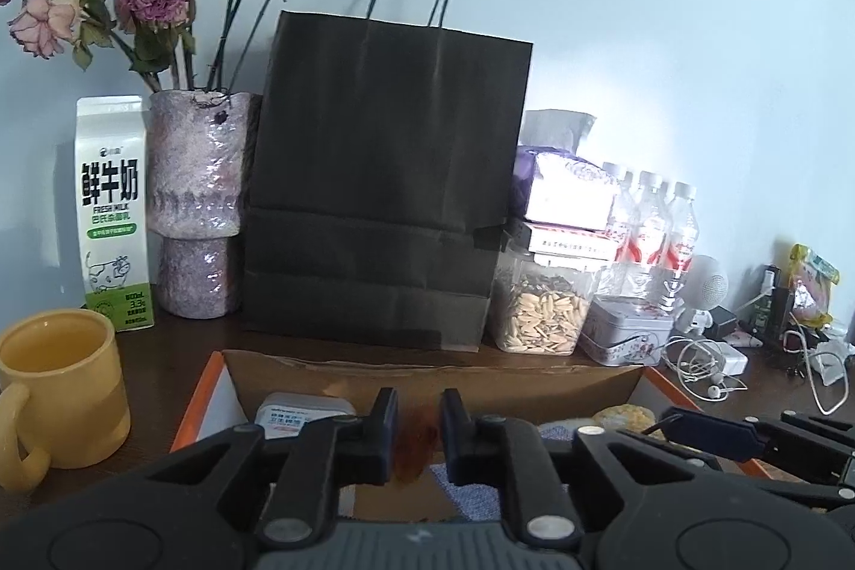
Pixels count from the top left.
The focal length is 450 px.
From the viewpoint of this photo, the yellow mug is 194 mm away.
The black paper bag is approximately 251 mm in width.
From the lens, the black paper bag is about 430 mm away.
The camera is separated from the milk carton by 346 mm.
